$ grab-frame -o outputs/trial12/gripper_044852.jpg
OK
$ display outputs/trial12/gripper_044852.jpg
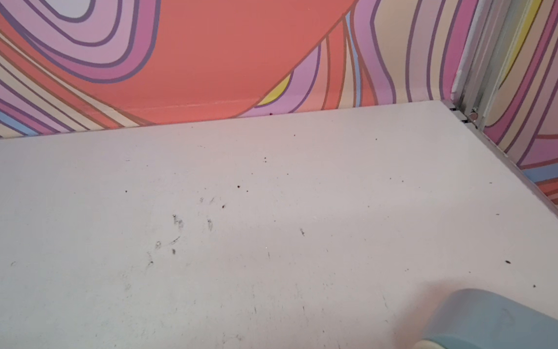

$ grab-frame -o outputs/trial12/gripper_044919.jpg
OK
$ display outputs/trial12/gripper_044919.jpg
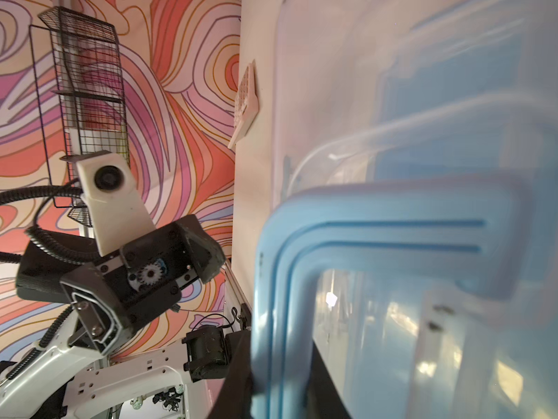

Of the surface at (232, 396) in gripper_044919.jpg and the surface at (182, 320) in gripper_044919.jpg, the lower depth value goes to the surface at (232, 396) in gripper_044919.jpg.
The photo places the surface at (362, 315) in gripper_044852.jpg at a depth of 19 cm.
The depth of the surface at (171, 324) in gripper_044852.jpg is 20 cm.
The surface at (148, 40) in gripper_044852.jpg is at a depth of 39 cm.
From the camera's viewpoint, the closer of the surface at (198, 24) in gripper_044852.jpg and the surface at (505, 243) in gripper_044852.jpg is the surface at (505, 243) in gripper_044852.jpg.
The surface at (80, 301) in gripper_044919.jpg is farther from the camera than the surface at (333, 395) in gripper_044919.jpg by 11 cm.
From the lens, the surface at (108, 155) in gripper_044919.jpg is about 19 cm away.
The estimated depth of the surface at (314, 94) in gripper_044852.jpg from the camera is 43 cm.
